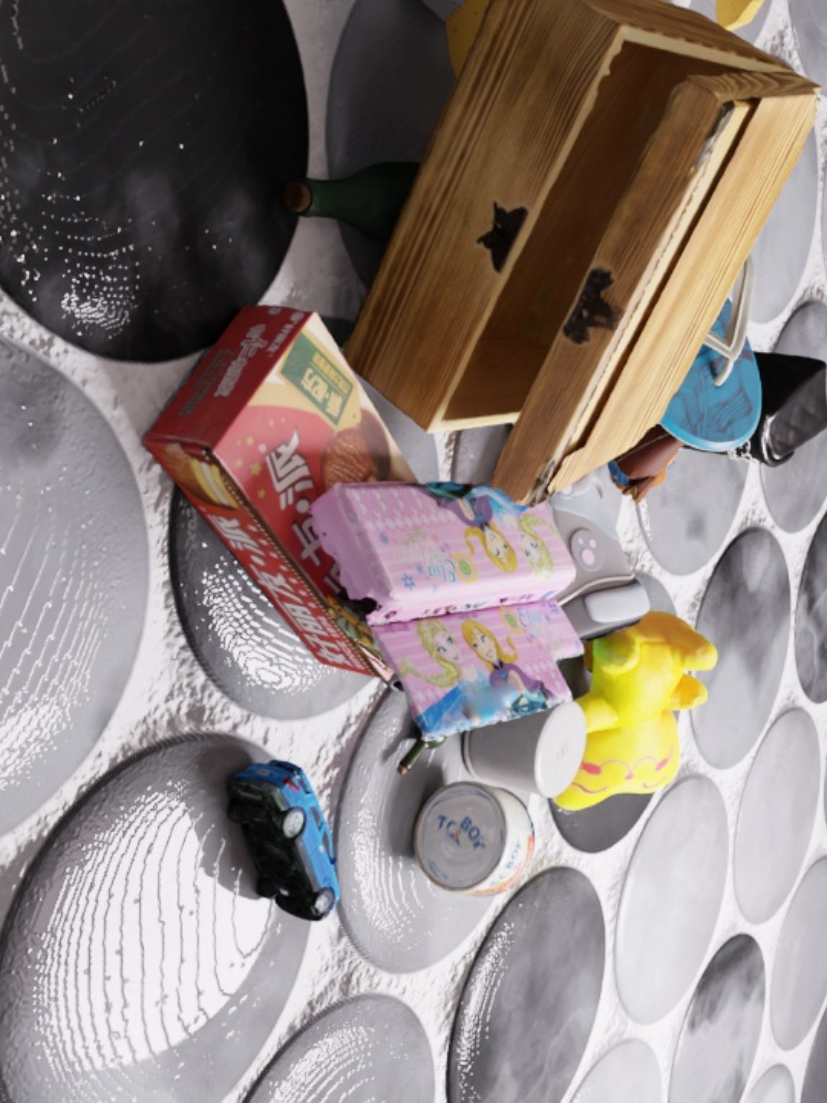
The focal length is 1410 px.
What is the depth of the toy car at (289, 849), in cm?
91.5
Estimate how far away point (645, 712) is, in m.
1.177
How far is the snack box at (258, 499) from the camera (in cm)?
88.6
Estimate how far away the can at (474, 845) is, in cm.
107.2
